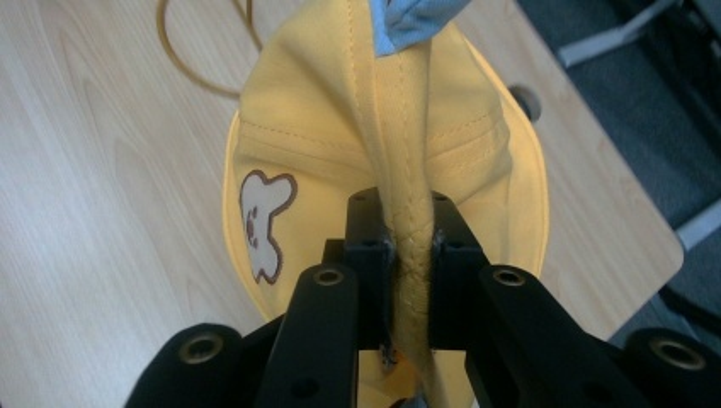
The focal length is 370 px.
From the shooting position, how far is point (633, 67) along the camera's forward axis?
1.453 metres

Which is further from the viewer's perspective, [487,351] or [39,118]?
[39,118]

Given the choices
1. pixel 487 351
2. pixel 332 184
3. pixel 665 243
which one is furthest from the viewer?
pixel 665 243

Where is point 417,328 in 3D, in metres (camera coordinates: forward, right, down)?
(0.086, 0.014, 0.029)

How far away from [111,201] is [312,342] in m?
0.293

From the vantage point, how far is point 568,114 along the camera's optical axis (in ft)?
1.433

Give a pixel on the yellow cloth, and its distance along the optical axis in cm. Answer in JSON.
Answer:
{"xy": [408, 247], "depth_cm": 8.7}

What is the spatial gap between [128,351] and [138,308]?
29 mm

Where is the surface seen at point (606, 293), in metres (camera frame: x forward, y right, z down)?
(0.383, 0.259, 0.092)

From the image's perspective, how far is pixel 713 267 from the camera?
1259 millimetres

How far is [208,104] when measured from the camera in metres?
0.323

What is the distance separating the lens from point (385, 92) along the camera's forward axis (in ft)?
0.284

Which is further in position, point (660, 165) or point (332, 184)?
point (660, 165)

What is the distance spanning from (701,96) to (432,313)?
2.057 m

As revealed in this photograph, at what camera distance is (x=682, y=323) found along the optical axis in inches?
45.40

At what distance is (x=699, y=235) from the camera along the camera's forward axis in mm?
1285

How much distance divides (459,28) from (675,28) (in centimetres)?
179.8

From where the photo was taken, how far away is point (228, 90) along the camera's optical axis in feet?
1.088
